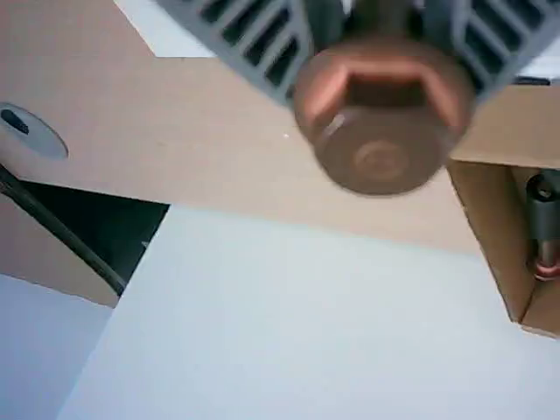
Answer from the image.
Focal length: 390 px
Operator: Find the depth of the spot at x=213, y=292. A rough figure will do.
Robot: 0.42 m
